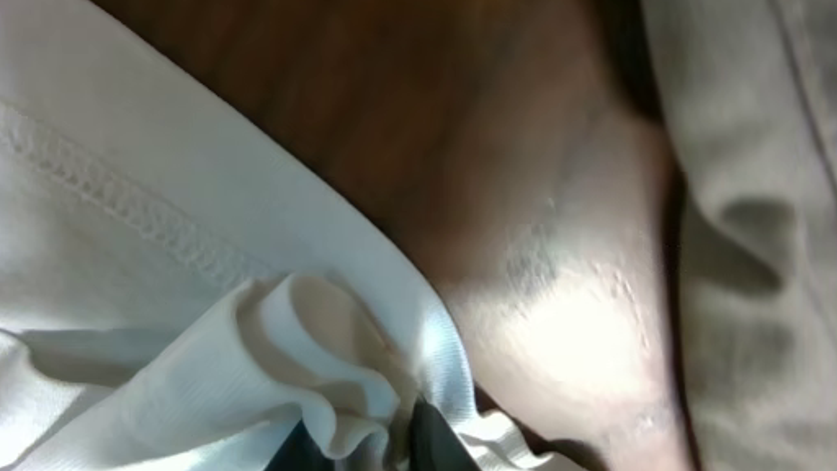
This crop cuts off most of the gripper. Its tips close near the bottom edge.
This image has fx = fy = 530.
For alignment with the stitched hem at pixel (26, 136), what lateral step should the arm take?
left: 5.0 centimetres
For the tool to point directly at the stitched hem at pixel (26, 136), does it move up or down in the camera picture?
up
